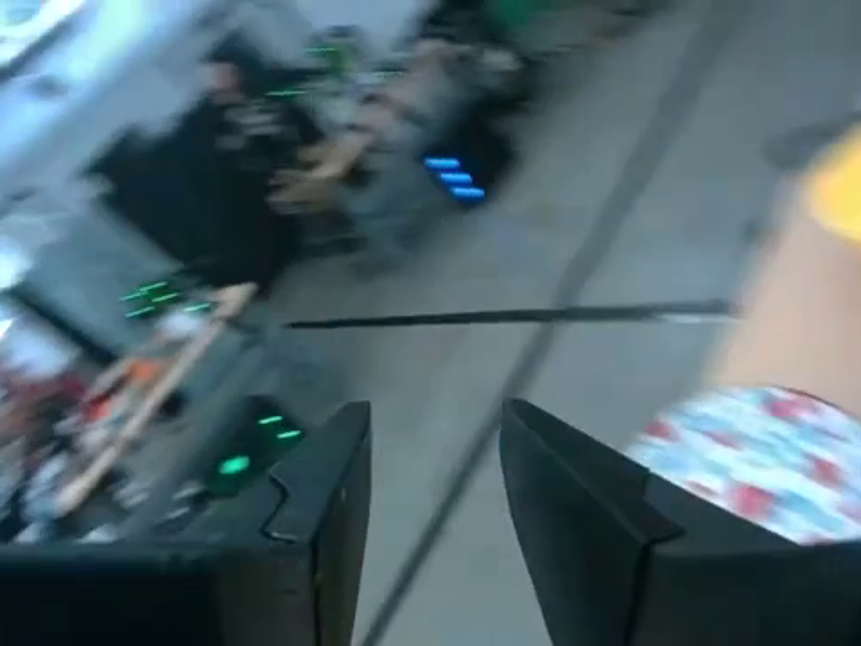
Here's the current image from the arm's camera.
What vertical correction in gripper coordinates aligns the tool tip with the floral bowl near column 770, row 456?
Go 9.7cm down.
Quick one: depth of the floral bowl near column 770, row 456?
Around 27.8cm.
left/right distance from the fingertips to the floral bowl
17.4cm to the right, approximately.
